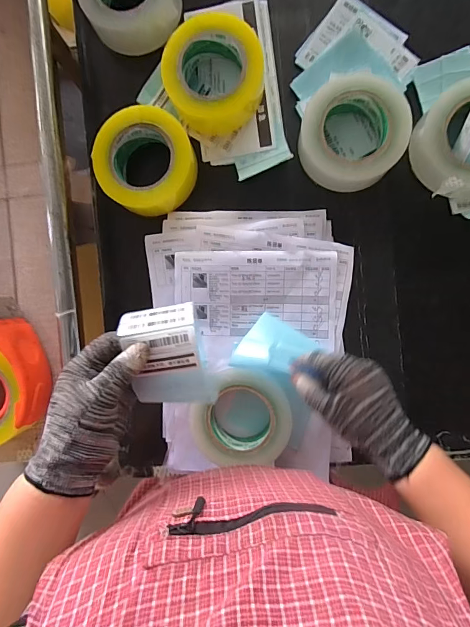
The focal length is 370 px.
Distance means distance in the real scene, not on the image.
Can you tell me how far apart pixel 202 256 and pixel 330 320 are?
0.187 m

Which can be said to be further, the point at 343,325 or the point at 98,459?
the point at 343,325

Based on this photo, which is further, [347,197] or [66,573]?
[347,197]

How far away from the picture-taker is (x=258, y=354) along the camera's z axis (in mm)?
455

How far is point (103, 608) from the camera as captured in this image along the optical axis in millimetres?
213

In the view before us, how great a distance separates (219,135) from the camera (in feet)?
1.629

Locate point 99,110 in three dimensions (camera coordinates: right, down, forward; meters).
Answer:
(-0.189, -0.284, 0.509)

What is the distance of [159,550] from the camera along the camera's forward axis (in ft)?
0.805

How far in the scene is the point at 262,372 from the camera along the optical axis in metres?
0.454

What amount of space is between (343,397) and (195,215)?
0.980ft

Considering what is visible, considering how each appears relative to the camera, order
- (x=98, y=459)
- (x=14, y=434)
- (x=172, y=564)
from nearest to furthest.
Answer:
(x=172, y=564)
(x=98, y=459)
(x=14, y=434)

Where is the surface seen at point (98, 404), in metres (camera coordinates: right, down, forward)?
(-0.114, 0.076, 0.304)

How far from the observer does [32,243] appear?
483mm

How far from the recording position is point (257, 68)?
445 mm

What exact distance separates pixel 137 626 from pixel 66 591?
5.6cm

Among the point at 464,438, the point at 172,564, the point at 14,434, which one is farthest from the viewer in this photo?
the point at 464,438

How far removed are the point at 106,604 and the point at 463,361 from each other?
471 millimetres

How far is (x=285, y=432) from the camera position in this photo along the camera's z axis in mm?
449

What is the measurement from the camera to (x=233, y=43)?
0.456m

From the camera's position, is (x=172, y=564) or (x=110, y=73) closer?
(x=172, y=564)

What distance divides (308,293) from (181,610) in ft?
1.163

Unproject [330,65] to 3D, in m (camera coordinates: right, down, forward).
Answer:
(0.125, -0.323, 0.477)

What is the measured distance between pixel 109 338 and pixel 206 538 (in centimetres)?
18.5
